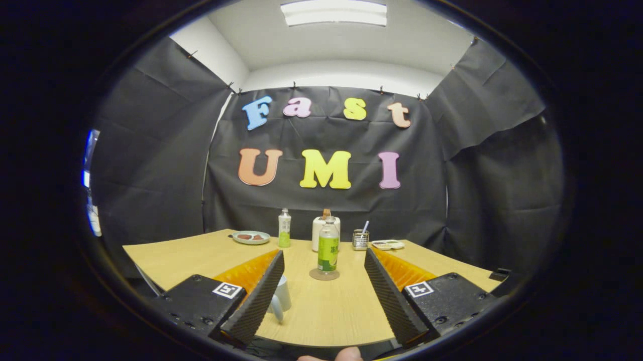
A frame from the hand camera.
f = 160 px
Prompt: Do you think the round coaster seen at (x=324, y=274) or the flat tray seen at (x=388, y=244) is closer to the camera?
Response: I'd say the round coaster.

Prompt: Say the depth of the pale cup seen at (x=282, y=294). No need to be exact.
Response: That's 9 inches.

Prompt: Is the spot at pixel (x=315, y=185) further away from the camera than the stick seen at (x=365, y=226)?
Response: Yes.

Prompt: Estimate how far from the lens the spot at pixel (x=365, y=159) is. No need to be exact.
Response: Its depth is about 42 inches.

